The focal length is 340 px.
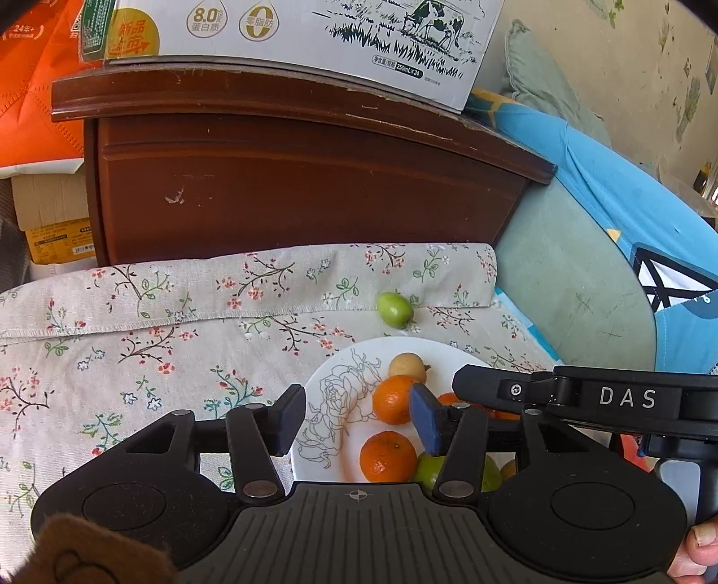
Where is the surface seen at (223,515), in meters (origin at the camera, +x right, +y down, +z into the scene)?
(-0.024, 0.037, 0.048)

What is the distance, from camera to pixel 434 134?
24.2 cm

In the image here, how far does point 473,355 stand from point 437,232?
137mm

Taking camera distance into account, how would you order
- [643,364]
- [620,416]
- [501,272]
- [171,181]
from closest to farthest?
[620,416] < [171,181] < [643,364] < [501,272]

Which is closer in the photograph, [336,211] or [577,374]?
[577,374]

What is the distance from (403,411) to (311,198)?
0.18 m

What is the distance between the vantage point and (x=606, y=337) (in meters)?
0.30

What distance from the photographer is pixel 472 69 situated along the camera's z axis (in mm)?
269

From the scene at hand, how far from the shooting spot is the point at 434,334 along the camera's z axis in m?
0.31

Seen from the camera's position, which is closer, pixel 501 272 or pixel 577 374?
pixel 577 374

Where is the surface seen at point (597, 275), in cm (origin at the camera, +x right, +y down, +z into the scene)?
(26.6, -4.0, 30.4)

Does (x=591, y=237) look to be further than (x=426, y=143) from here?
Yes

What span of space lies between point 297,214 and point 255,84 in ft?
0.38

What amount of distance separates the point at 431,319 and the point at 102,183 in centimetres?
31.6

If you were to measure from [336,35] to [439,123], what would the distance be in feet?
0.38

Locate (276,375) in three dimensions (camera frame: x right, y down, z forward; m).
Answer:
(-0.057, 0.044, 0.220)

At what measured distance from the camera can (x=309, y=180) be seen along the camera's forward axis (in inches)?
9.70

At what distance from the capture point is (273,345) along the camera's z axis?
24.0 centimetres

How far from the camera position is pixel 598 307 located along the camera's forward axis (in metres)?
0.31

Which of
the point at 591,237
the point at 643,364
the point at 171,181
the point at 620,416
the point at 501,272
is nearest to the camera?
the point at 620,416

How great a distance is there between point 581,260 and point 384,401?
0.951 ft

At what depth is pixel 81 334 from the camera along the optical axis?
18.4cm

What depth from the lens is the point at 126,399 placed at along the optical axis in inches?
6.61
